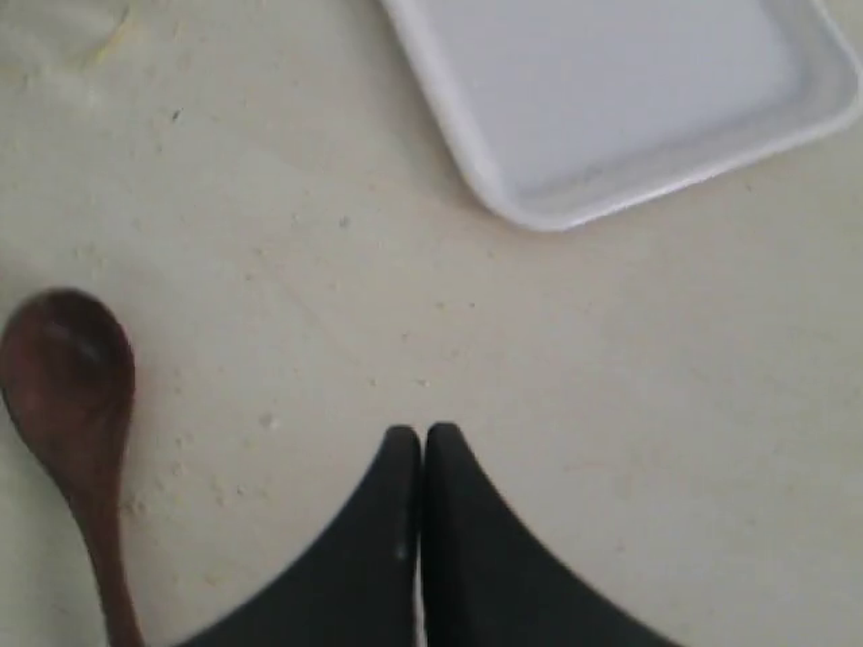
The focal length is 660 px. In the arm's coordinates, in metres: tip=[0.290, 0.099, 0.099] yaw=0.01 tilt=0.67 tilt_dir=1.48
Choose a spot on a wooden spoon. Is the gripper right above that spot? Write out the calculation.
Wooden spoon: pixel (72, 391)
Where the gripper would land: (392, 490)
Gap right in the picture ≈ -0.102 m
Gap up in the picture ≈ 0.028 m
Picture right, in the arm's axes = (cos(yaw), sin(yaw)) = (cos(0.01), sin(0.01)) = (1.000, 0.010)
Picture up, in the arm's axes = (-sin(yaw), cos(yaw)) = (-0.010, 1.000)
Move = gap right × picture right + gap up × picture up = -0.102 × (1.000, 0.010) + 0.028 × (-0.010, 1.000) = (-0.102, 0.027) m
New position = tip + move = (0.290, 0.099) + (-0.102, 0.027) = (0.188, 0.126) m
Distance to move = √((-0.102)² + 0.027²) = 0.106 m
Lined up (within 0.02 m)? 0.106 ≥ 0.02, so no
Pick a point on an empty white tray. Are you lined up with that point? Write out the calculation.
Empty white tray: pixel (620, 95)
Where the gripper would land: (392, 490)
Gap right in the picture ≈ 0.097 m
Gap up in the picture ≈ 0.170 m
Picture right, in the arm's axes = (cos(yaw), sin(yaw)) = (cos(0.01), sin(0.01)) = (1.000, 0.010)
Picture up, in the arm's axes = (-sin(yaw), cos(yaw)) = (-0.010, 1.000)
Move = gap right × picture right + gap up × picture up = 0.097 × (1.000, 0.010) + 0.170 × (-0.010, 1.000) = (0.095, 0.171) m
New position = tip + move = (0.290, 0.099) + (0.095, 0.171) = (0.385, 0.270) m
Distance to move = √(0.095² + 0.171²) = 0.196 m
Lined up (within 0.02 m)? 0.196 ≥ 0.02, so no
